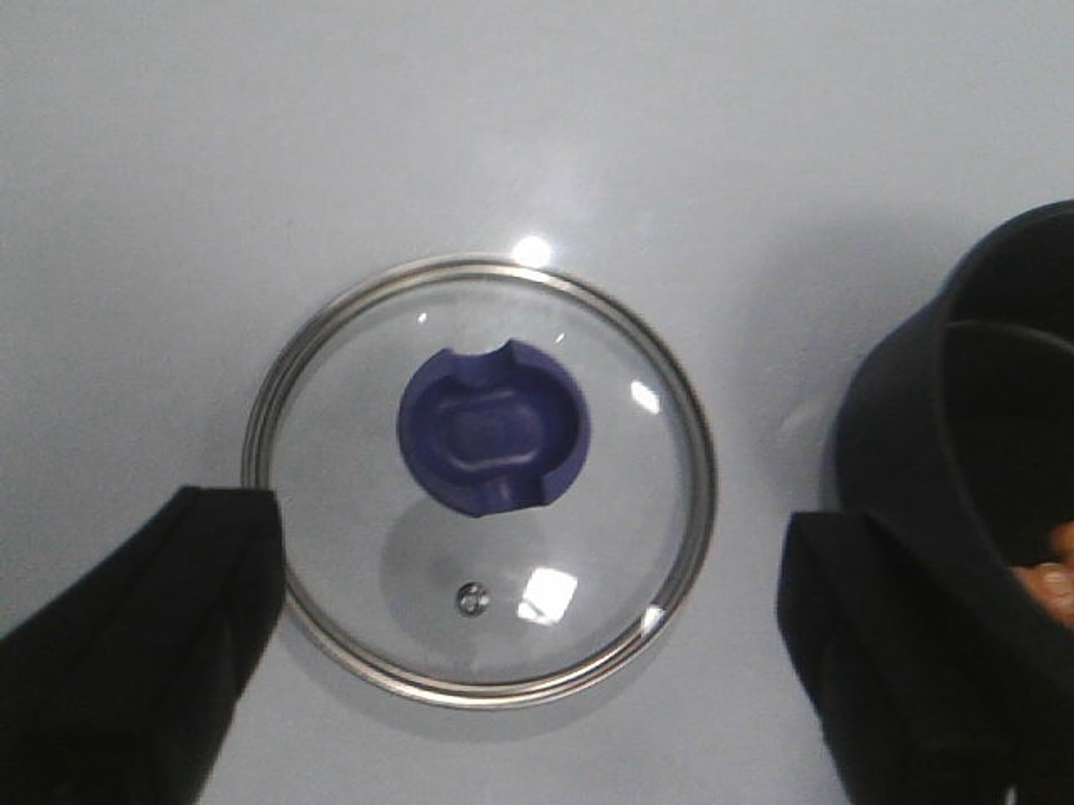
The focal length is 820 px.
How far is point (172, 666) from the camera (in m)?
0.073
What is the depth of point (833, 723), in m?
0.090
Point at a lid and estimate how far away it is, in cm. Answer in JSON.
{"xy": [479, 443], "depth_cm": 26.5}
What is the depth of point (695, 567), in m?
0.303
